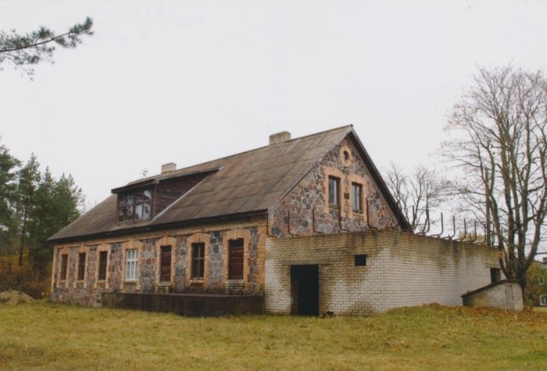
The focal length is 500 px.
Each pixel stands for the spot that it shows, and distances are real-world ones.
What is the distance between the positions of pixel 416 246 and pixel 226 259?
22.2ft

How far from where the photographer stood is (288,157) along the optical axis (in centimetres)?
2130

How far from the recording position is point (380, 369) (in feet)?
26.7

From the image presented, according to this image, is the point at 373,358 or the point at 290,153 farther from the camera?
the point at 290,153

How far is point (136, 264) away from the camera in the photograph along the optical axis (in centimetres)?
2275

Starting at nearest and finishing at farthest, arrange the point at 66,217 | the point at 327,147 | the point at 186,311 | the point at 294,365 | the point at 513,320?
the point at 294,365 < the point at 513,320 < the point at 186,311 < the point at 327,147 < the point at 66,217

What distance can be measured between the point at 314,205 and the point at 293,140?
481 cm

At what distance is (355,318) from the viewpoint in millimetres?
14047

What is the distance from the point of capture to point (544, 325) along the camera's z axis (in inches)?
520

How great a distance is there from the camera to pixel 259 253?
57.0ft

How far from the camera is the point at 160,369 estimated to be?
26.2ft

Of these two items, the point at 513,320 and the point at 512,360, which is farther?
the point at 513,320

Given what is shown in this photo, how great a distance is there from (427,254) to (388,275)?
2.61m

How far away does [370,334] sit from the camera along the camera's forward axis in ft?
37.7

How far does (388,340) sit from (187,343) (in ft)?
14.2

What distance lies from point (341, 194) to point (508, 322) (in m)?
8.85

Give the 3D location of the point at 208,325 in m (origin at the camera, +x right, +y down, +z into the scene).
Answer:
(-1.77, 3.78, 13.59)

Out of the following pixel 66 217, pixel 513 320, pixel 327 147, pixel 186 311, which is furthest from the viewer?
pixel 66 217

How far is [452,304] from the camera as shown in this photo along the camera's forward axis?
17406 mm

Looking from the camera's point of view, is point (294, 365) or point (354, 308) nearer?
point (294, 365)

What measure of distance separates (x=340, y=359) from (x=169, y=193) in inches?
614

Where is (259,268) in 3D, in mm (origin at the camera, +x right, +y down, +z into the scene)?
(-498, 2869, 17297)

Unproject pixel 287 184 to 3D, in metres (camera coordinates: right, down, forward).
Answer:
(0.53, -0.04, 18.45)
